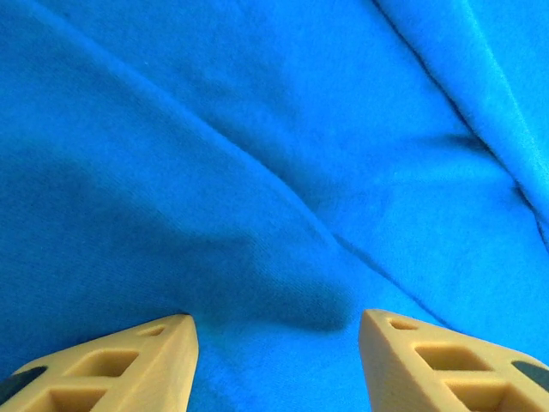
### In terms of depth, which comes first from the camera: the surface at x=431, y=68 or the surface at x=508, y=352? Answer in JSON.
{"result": "surface at x=508, y=352"}

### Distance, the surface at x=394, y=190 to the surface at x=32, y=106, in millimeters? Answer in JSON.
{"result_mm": 99}

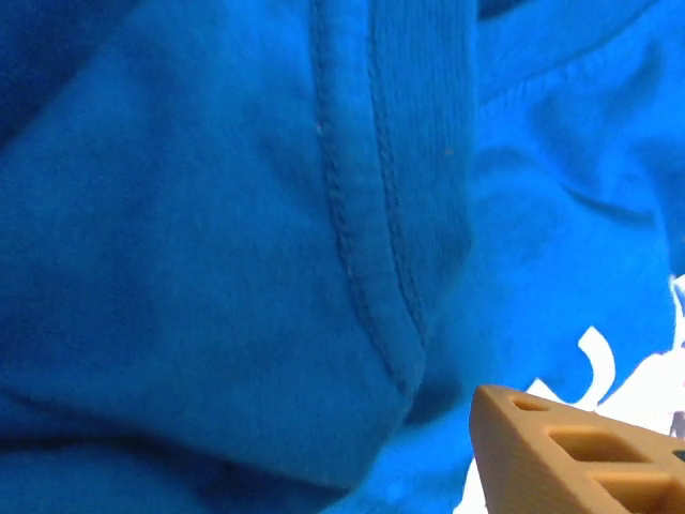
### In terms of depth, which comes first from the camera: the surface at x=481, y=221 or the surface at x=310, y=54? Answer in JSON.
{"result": "surface at x=310, y=54"}

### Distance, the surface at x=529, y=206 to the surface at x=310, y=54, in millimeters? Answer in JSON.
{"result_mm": 64}

